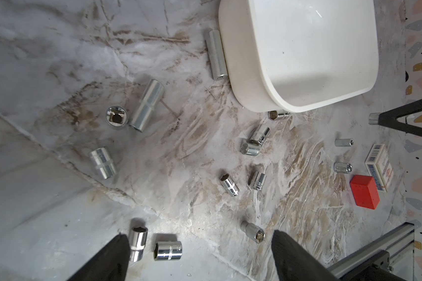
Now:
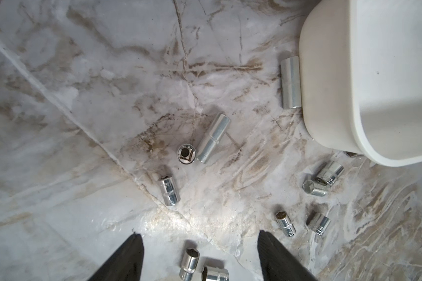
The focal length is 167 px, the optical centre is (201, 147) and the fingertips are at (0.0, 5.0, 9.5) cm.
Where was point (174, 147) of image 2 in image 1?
[105, 118]
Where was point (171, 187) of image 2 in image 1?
[103, 158]
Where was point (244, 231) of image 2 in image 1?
[192, 199]
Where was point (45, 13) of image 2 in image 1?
out of view
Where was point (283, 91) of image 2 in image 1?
[211, 63]
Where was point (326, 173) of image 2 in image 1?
[257, 134]
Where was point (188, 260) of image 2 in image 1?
[135, 237]
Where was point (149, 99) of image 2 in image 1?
[68, 65]
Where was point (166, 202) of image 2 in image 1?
[100, 177]
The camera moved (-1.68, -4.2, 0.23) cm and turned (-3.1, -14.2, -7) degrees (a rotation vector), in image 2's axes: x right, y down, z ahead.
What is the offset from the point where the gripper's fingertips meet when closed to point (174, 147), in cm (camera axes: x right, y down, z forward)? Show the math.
Match in image 1: (105, 118)
Lens distortion: small
Corrected for the turn = (105, 118) rotated by (3.1, 14.2, 7) degrees = (157, 104)
Disparity in y = 104 − 147 = -43 px
Pixels from centre = 104 − 147 = -43 px
Depth = (focal length × move down − pixels from centre × move ahead) ÷ disparity = (167 × (-4.2) − (-43) × 0.23) ÷ (-43) = (-701.4 − (-9.89)) ÷ (-43) = -691.51 ÷ (-43) = 16.1 cm
Right of the camera = (x − centre x) × depth ÷ focal length = (174 − 201) × 16.1 ÷ 167 = -2.6 cm
Down from the camera = (y − centre y) × depth ÷ focal length = (147 − 147) × 16.1 ÷ 167 = 0.0 cm
From the fingertips = (right, down, depth) − fingertips = (-2.6, 0.0, 16.1) − (0.0, 5.0, 9.5) = (-2.6, -5.0, 6.6) cm
If I closed now, would that point be between the fingertips? no
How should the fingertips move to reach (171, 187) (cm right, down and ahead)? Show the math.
Match in image 1: (103, 158)
Lens distortion: small
Corrected for the turn = (103, 158) rotated by (3.1, 14.2, 7) degrees = (152, 140)
Disparity in y = 140 − 187 = -47 px
Pixels from centre = 140 − 147 = -7 px
Depth = (focal length × move down − pixels from centre × move ahead) ÷ disparity = (167 × (-4.2) − (-7) × 0.23) ÷ (-47) = (-701.4 − (-1.61)) ÷ (-47) = -699.79 ÷ (-47) = 14.9 cm
Right of the camera ≈ -2.6 cm
Down from the camera ≈ 3.3 cm
From the fingertips = (right, down, depth) − fingertips = (-2.6, 3.3, 14.9) − (0.0, 5.0, 9.5) = (-2.6, -1.7, 5.4) cm
If I closed now, would that point be between the fingertips? no
